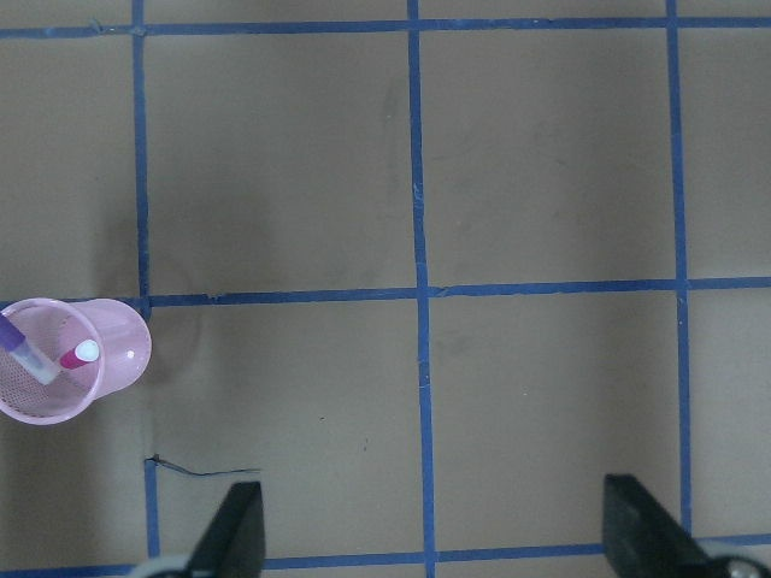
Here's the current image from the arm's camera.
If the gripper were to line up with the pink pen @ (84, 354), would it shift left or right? left
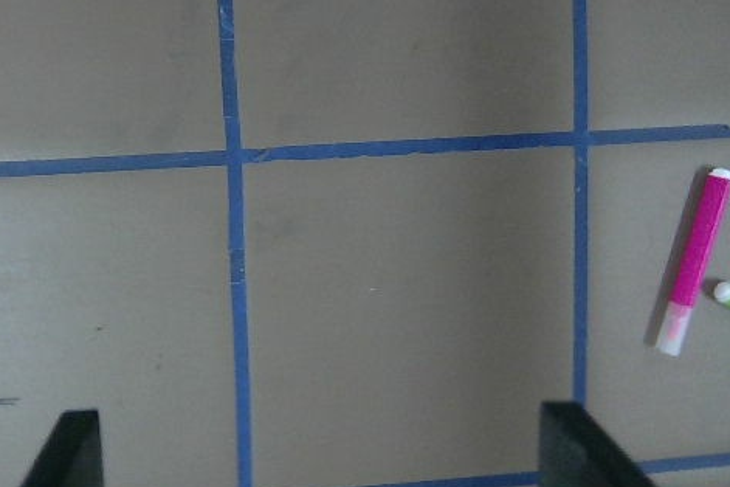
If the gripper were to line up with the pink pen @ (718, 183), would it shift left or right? right
